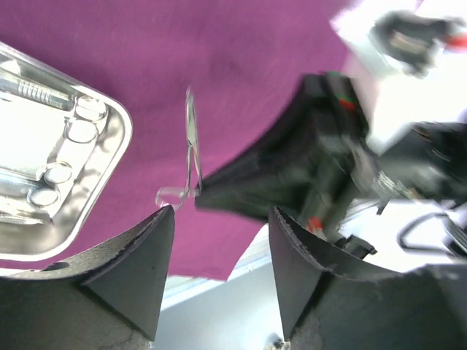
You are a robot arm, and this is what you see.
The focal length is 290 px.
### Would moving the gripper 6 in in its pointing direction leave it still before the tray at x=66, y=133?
no

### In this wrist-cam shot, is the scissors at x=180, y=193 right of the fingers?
no

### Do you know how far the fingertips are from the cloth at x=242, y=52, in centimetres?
22.8

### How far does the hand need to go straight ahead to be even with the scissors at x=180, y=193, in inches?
4.9

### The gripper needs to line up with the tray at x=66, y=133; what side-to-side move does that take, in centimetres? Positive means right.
-14.4

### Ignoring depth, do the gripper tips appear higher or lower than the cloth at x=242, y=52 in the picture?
lower

